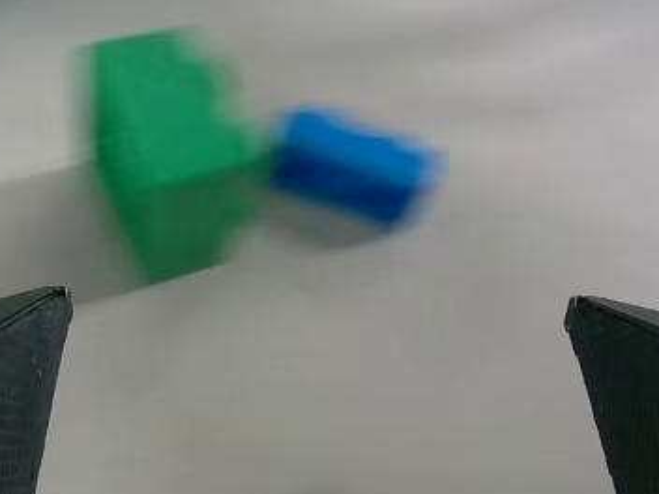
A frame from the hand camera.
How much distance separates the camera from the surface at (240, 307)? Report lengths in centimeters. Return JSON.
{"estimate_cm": 15.0}
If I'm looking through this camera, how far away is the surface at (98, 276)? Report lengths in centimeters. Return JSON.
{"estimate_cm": 14.7}
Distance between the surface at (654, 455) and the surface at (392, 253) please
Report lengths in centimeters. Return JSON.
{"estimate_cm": 8.8}
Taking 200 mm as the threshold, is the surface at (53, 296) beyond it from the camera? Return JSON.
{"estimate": false}
